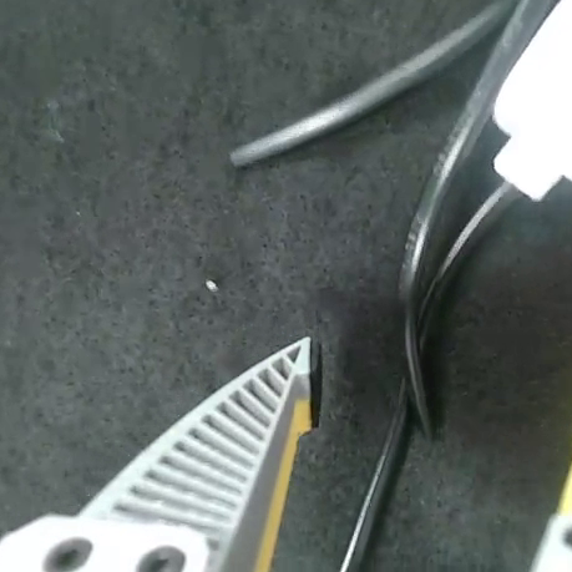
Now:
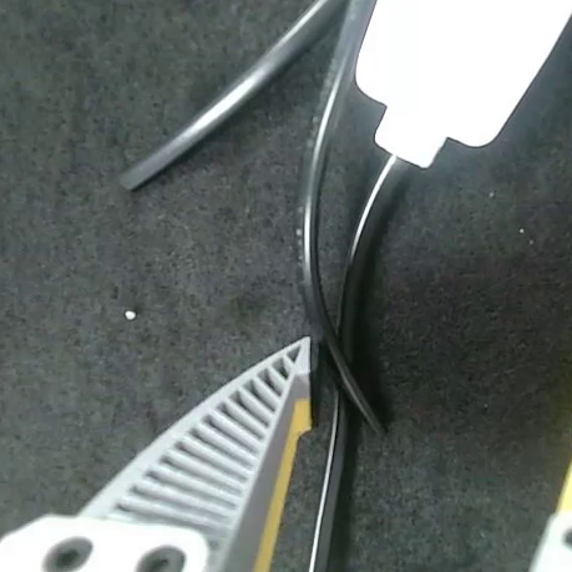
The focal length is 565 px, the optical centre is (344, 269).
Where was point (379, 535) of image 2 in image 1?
[413, 530]
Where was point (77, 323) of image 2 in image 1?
[154, 284]
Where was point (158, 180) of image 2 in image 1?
[267, 163]
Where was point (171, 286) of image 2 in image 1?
[257, 265]
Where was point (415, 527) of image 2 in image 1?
[449, 529]
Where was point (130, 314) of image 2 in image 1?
[210, 284]
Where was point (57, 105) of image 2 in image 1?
[180, 73]
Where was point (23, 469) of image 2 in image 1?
[68, 419]
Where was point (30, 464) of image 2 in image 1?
[77, 415]
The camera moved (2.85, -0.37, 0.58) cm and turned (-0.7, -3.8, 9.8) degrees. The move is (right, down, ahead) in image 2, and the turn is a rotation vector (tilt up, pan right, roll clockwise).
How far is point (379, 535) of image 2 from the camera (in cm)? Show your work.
Same point in image 1: (413, 530)
Lens distortion: small
Without the rotation = (413, 530) rotated by (0.7, 3.8, -9.8) degrees = (494, 506)
Shift in x = 494 − 379 = 115 px
Pixels from centre = 494 − 344 = 150 px
Depth = (focal length × move right − pixels from centre × move ahead) / shift = (565 × 2.85 − 150 × 0.58) / 115 = (1610.25 − 87) / 115 = 1523.25 / 115 = 13.2 cm
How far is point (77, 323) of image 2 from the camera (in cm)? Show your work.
Same point in image 1: (154, 284)
Lens distortion: small
Without the rotation = (154, 284) rotated by (0.7, 3.8, -9.8) degrees = (199, 305)
Shift in x = 199 − 77 = 122 px
Pixels from centre = 199 − 344 = -145 px
Depth = (focal length × move right − pixels from centre × move ahead) / shift = (565 × 2.85 − (-145) × 0.58) / 122 = (1610.25 − (-84.1)) / 122 = 1694.35 / 122 = 13.9 cm
